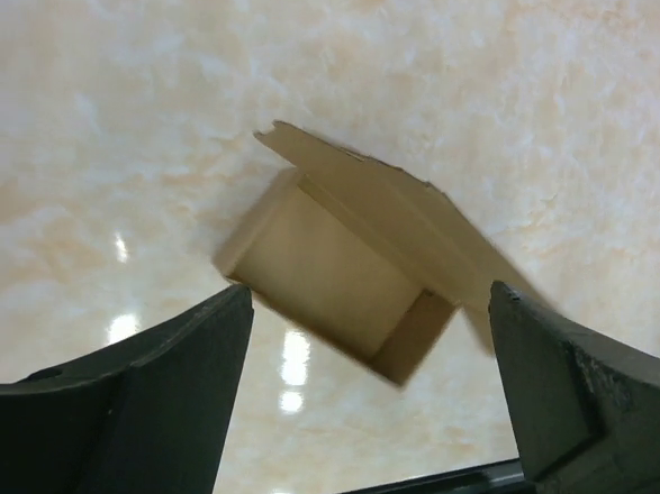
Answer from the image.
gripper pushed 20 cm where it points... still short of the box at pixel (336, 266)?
no
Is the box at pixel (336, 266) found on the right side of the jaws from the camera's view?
no
